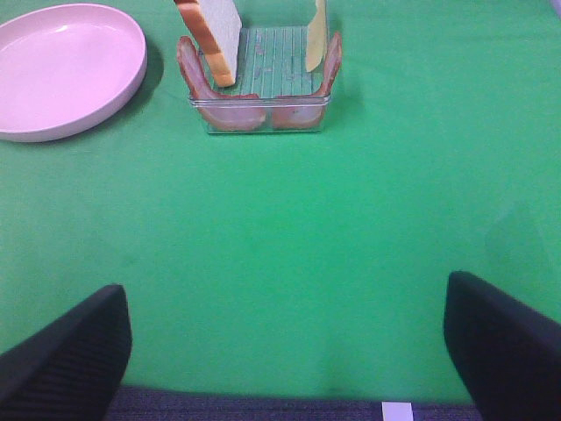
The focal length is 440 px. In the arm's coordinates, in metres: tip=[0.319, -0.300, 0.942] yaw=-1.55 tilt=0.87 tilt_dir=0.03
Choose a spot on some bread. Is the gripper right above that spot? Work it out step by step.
Bread: at (213, 21)
Where the gripper would land: (276, 386)
Gap right in the picture ≈ -0.062 m
Gap up in the picture ≈ 0.325 m
Picture right, in the arm's axes = (cos(yaw), sin(yaw)) = (cos(-1.55), sin(-1.55)) = (0.021, -1.000)
Picture up, in the arm's axes = (-sin(yaw), cos(yaw)) = (1.000, 0.021)
Move = gap right · picture right + gap up · picture up = -0.062 · (0.021, -1.000) + 0.325 · (1.000, 0.021) = (0.324, 0.069) m
New position = tip + move = (0.319, -0.300) + (0.324, 0.069) = (0.643, -0.231) m
Distance to move = √(0.324² + 0.069²) = 0.331 m
Lined up (within 0.02 m)? 0.331 ≥ 0.02, so no
